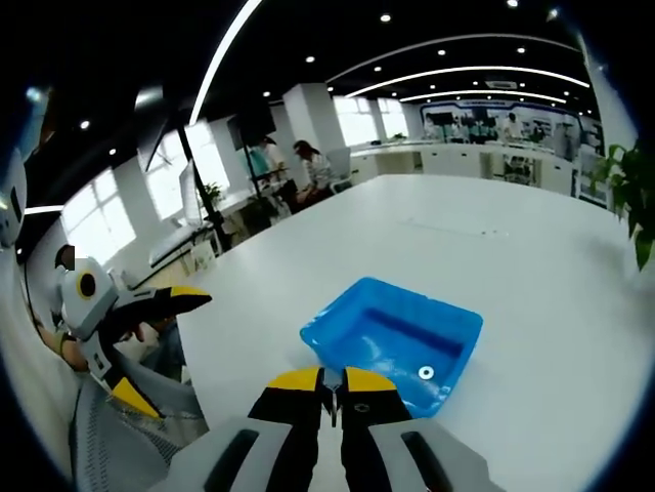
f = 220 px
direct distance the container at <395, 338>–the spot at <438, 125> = 218 inches
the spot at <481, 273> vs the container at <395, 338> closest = the container at <395, 338>
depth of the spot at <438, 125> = 152 inches
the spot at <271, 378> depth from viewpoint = 10 inches
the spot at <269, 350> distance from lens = 11 inches
